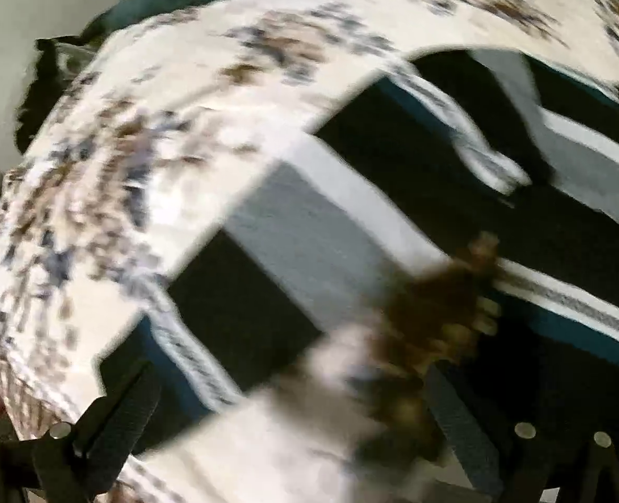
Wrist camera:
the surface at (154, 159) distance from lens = 0.360 m
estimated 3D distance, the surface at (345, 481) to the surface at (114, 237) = 0.352 m
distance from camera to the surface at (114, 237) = 0.331 m
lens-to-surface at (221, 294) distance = 0.266 m
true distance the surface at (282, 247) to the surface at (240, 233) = 0.045 m
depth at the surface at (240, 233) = 0.286 m
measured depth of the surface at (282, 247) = 0.270 m
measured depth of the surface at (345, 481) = 0.184 m
